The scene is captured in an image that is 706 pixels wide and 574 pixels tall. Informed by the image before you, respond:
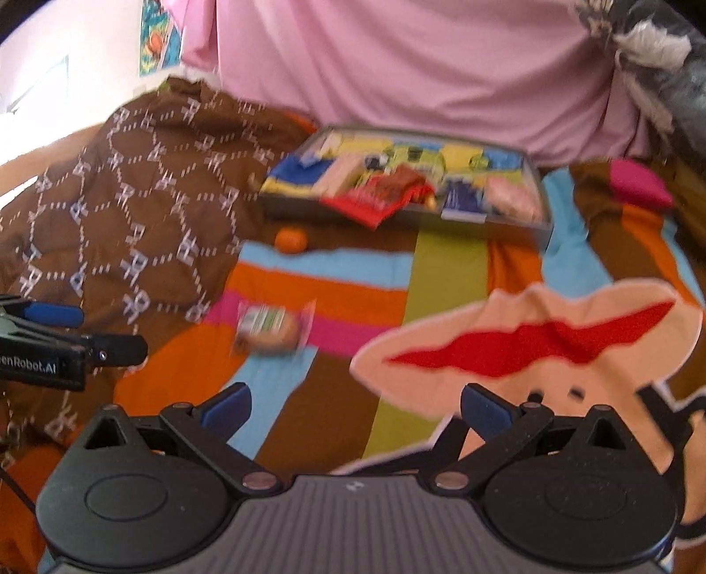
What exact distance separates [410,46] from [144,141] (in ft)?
1.516

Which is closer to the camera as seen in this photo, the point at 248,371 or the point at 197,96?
the point at 248,371

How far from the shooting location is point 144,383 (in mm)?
215

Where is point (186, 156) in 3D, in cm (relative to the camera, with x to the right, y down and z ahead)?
(-24.3, -21.5, 38.7)

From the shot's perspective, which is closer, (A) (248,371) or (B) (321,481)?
(B) (321,481)

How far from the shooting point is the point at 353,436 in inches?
8.20

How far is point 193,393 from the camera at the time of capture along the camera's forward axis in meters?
0.226

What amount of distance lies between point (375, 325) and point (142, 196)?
0.348 m

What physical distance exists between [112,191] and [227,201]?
17.5 centimetres

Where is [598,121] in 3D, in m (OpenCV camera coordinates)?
(0.442, -0.338, 0.400)

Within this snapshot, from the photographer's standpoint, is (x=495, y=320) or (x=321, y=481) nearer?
(x=321, y=481)

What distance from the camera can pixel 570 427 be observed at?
73 millimetres

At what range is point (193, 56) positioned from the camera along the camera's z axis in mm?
500

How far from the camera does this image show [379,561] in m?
0.037

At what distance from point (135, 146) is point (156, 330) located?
316 millimetres

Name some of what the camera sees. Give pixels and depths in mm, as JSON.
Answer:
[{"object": "brown patterned quilt", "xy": [133, 212], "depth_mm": 332}, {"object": "red packet", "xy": [375, 194], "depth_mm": 340}, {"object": "grey tray", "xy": [494, 223], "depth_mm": 309}, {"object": "orange fruit", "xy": [291, 241], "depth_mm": 349}, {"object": "striped blanket", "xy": [463, 274], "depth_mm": 314}]

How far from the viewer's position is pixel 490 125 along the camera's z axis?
463 millimetres

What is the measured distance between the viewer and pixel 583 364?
21.6 centimetres
